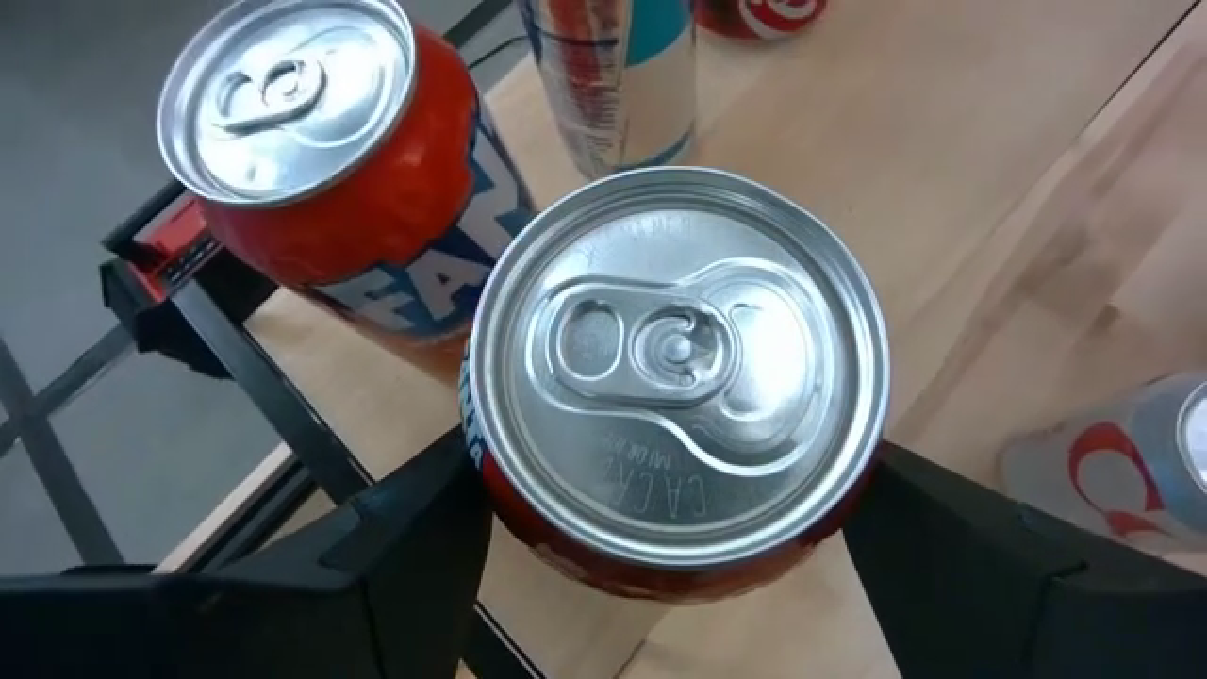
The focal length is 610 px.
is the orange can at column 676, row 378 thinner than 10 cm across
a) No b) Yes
b)
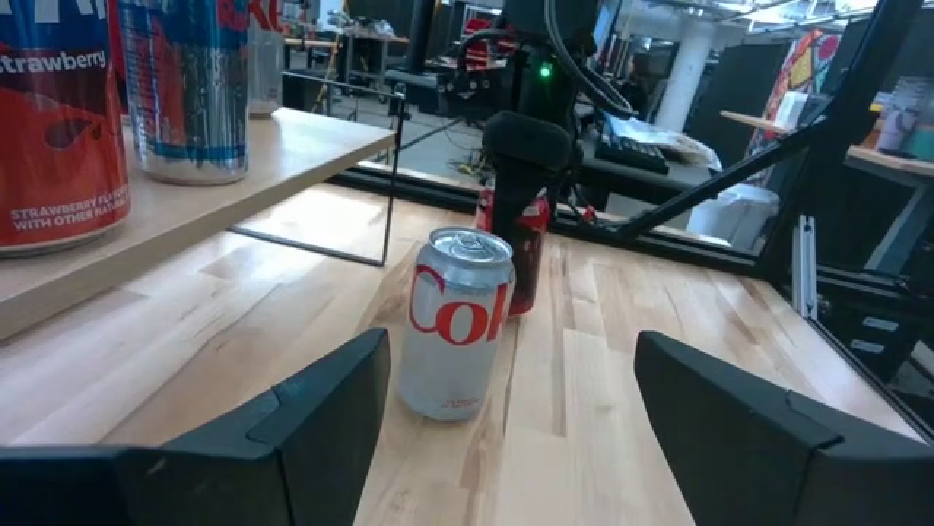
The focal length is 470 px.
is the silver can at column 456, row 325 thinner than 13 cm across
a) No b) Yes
b)
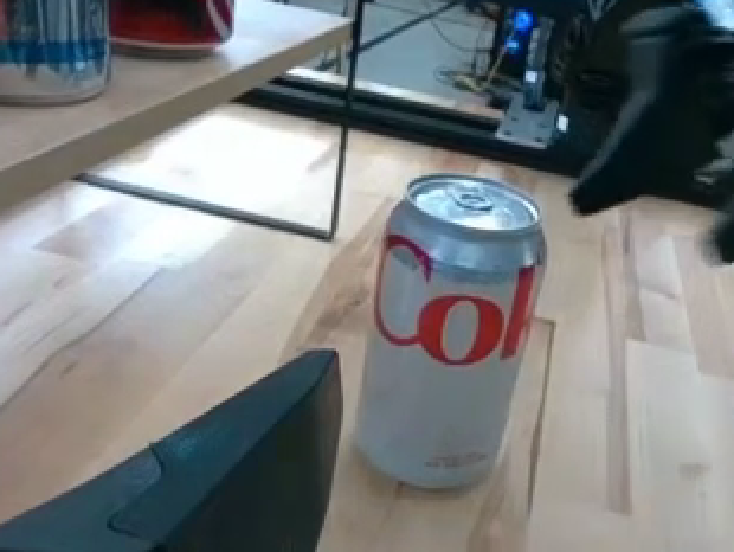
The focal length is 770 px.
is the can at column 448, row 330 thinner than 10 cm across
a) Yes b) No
a)
